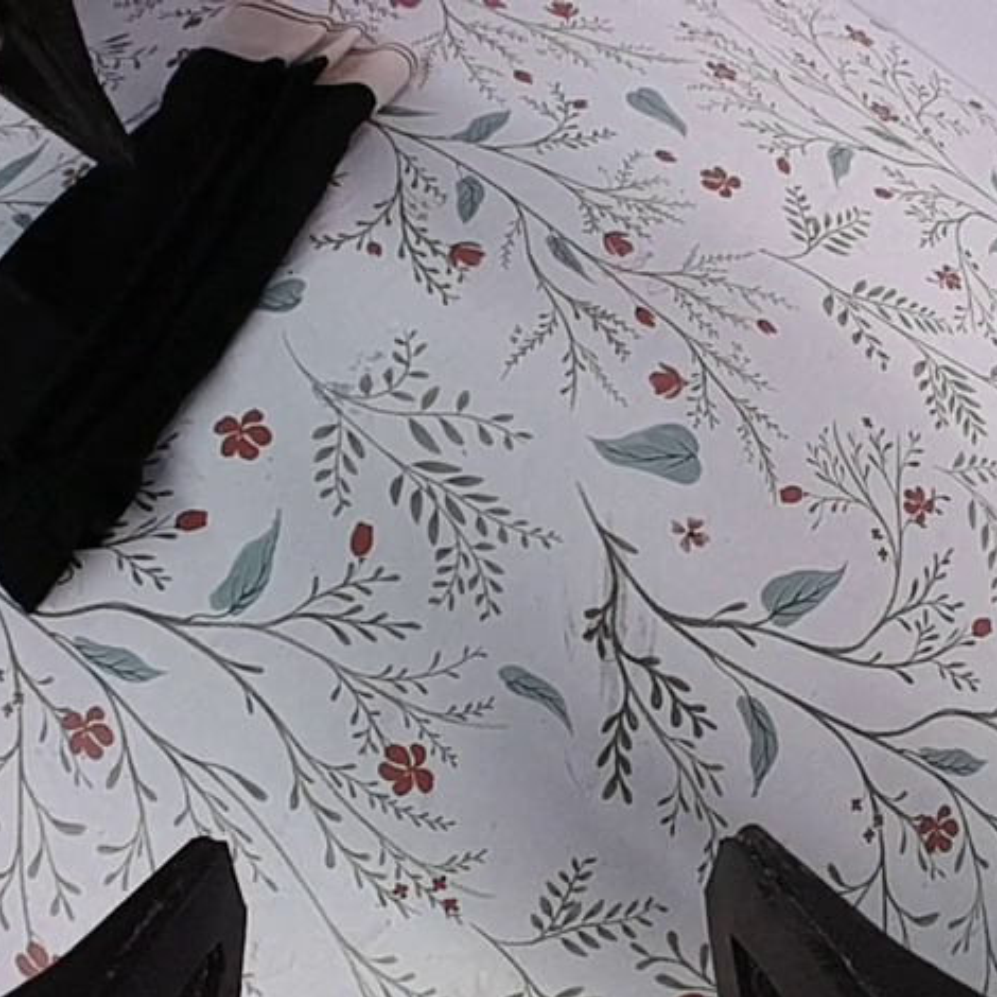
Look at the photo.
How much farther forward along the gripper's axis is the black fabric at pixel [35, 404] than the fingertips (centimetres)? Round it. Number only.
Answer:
12
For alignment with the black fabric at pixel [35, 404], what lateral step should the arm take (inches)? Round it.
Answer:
left by 5
